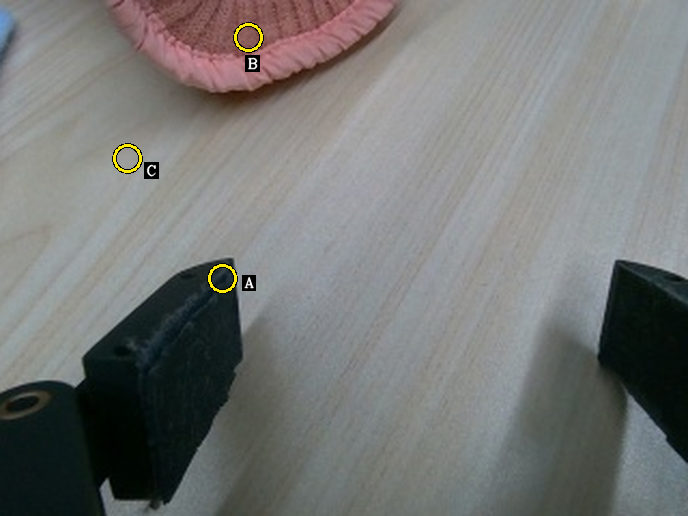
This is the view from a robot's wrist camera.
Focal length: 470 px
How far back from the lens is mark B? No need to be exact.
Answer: 0.13 meters
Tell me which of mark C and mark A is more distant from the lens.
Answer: mark C
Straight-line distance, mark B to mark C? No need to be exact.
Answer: 0.05 meters
